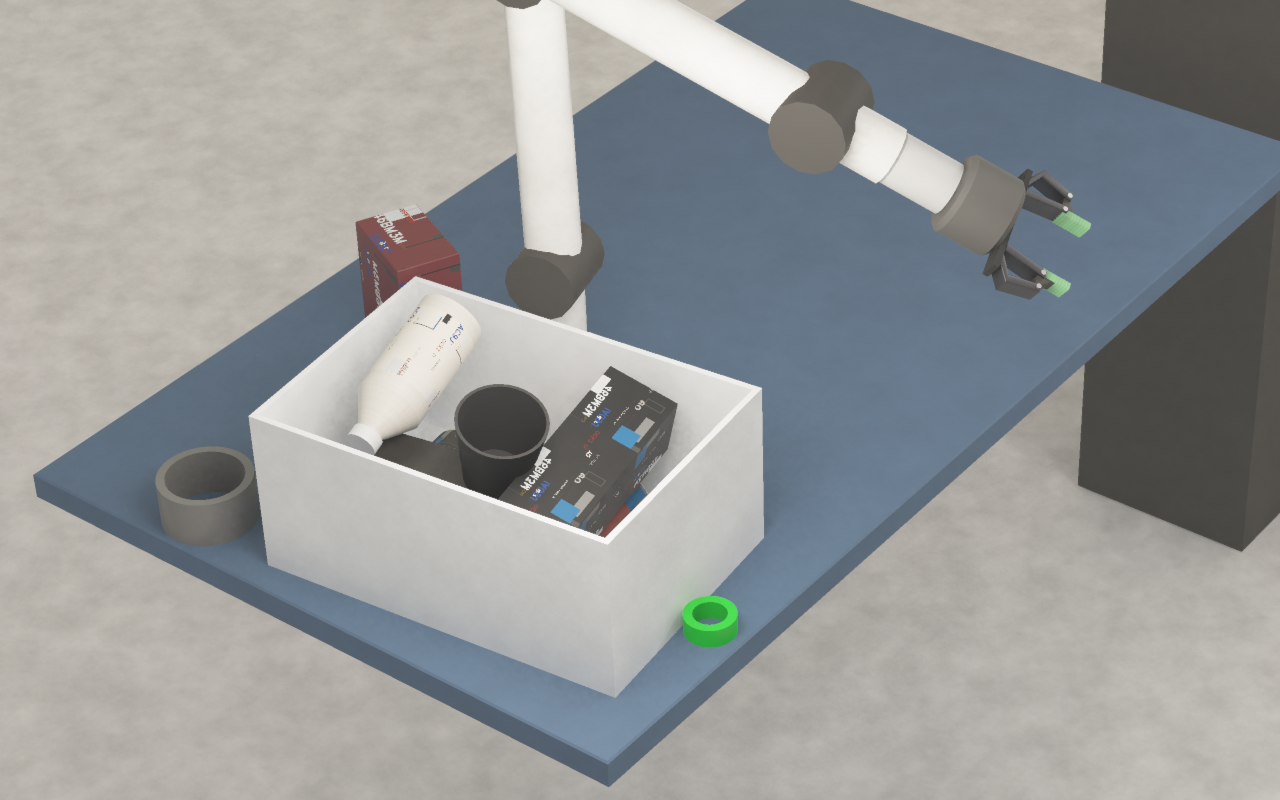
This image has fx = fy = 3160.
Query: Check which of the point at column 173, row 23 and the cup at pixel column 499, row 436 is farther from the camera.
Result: the point at column 173, row 23
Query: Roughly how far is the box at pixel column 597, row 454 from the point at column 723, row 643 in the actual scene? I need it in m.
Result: 0.20 meters
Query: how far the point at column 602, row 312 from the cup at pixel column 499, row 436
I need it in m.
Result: 0.45 meters
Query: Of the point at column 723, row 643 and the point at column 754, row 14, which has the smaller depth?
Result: the point at column 723, row 643
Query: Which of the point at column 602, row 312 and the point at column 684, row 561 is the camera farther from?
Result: the point at column 602, row 312
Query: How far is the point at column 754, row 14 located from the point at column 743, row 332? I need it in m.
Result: 0.67 meters
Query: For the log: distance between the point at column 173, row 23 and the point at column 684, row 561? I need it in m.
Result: 2.91 meters
